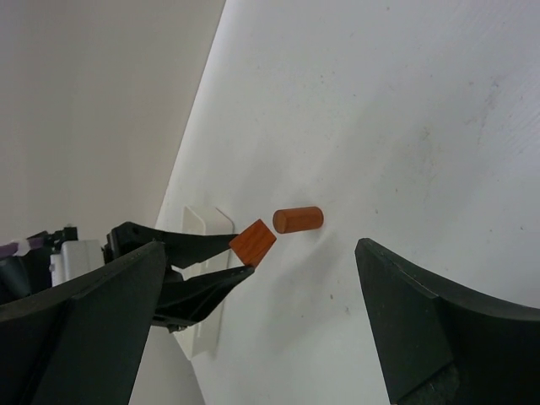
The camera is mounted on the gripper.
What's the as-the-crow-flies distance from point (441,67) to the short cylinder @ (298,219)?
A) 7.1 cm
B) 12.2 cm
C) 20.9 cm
C)
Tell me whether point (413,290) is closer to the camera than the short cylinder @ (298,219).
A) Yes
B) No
A)
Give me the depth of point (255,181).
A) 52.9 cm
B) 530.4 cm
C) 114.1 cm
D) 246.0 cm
A)
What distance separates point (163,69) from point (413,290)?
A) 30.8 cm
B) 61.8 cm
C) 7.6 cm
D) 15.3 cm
B)
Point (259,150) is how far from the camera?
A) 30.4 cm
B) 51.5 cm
B)
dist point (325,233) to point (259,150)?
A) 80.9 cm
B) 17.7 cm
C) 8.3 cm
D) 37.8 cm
B)
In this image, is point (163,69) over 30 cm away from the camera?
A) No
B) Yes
B)
